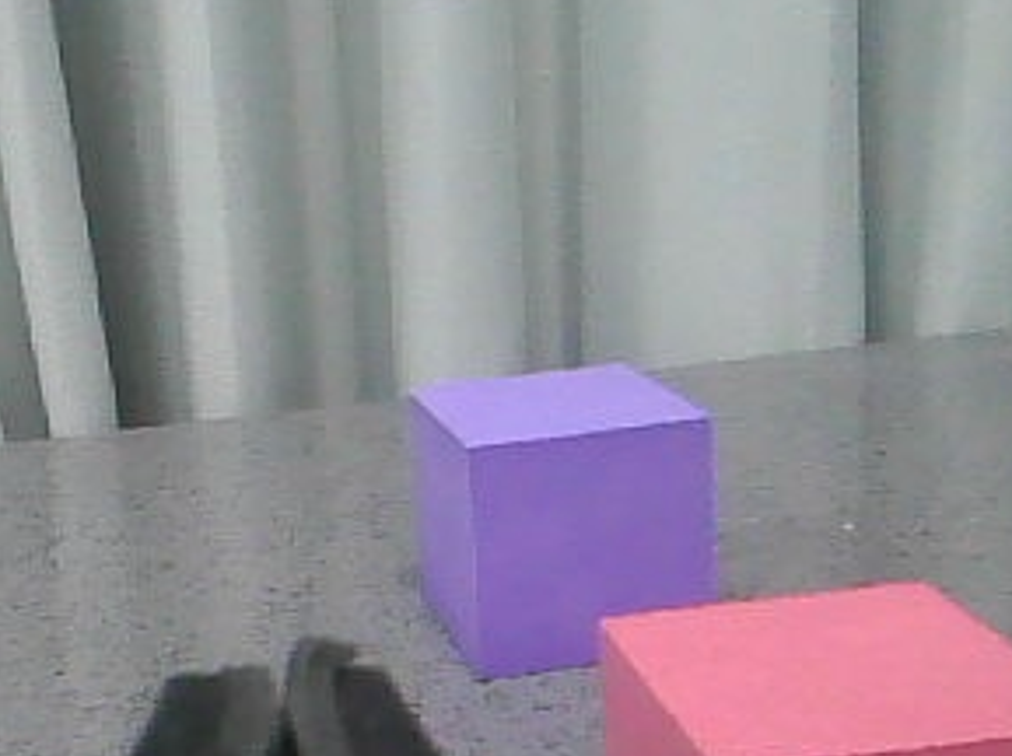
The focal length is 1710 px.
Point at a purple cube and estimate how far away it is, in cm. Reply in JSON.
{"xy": [569, 477], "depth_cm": 41.0}
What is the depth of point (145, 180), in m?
0.673
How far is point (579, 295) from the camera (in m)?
0.724
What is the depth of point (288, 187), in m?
0.688
